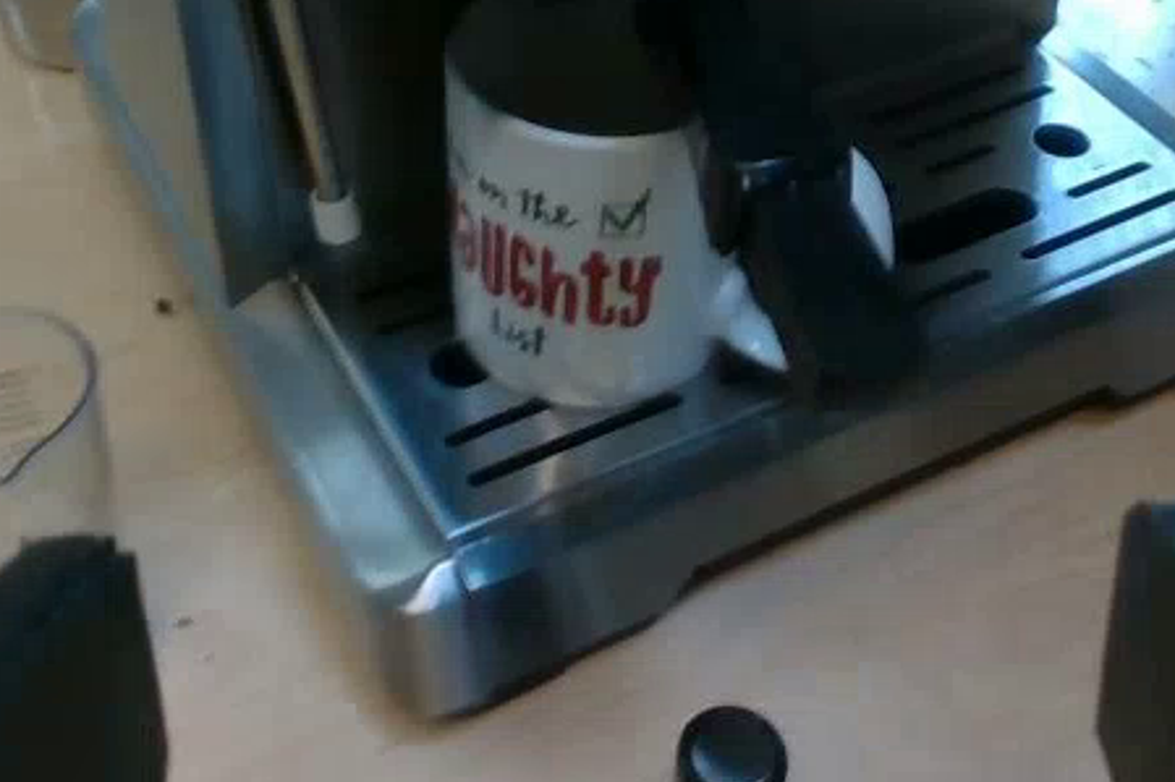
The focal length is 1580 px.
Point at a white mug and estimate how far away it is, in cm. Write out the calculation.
Position in the image: (597, 294)
Edges: (554, 39), (633, 402)
Apparent span = sqrt((633 - 554)^2 + (402 - 39)^2) = 371 px
True span: about 10.2 cm
Distance from the camera = focal length * true span / apparent span = 1580 * 10.2 / 371 = 43.4 cm
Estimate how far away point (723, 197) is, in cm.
29.6
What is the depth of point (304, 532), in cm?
45.3
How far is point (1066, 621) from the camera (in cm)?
45.7
